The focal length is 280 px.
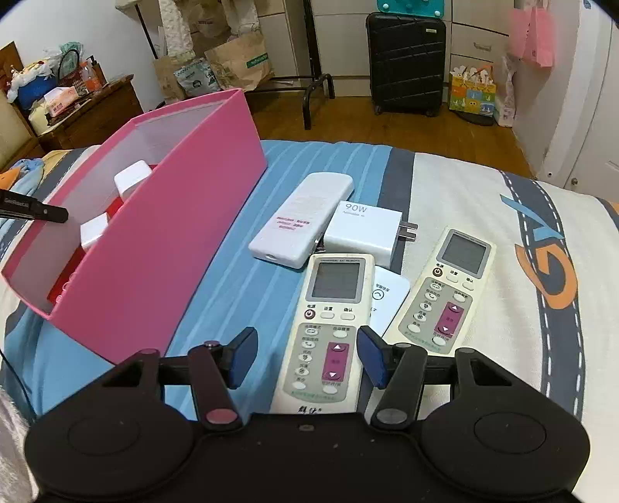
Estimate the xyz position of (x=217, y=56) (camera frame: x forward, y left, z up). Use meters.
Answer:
(1.079, 0.432, 1.042)

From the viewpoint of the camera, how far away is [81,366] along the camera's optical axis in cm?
22.3

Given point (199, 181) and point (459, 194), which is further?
point (459, 194)

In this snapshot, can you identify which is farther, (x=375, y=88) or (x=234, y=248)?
(x=375, y=88)

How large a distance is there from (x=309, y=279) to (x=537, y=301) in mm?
191

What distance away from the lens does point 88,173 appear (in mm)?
285

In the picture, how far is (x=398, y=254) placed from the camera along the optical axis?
9.31 inches

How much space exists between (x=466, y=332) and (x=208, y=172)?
9.84 inches

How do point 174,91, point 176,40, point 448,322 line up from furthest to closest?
1. point 174,91
2. point 176,40
3. point 448,322

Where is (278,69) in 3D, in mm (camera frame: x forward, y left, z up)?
(1405, 163, 1181)

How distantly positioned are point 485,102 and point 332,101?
0.85m

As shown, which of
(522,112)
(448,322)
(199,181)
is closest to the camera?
(448,322)

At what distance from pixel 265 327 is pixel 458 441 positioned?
18.4cm

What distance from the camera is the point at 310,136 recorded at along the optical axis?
1210 millimetres

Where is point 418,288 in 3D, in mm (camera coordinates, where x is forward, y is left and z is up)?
(205, -84, -14)

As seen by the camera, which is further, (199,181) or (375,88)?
(375,88)

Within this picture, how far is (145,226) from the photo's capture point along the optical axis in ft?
0.61

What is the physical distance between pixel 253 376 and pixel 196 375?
129 millimetres

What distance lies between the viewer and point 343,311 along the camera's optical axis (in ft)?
0.63

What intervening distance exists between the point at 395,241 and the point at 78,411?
0.23 m

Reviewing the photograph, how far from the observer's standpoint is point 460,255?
0.21 metres

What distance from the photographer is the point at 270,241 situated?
251 millimetres

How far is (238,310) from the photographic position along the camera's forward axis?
232 millimetres
